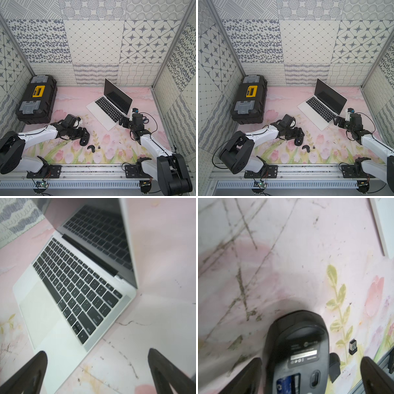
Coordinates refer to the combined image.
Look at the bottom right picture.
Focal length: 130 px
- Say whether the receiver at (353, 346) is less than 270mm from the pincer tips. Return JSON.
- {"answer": true}
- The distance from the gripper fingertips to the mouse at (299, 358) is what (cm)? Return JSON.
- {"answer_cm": 1.0}
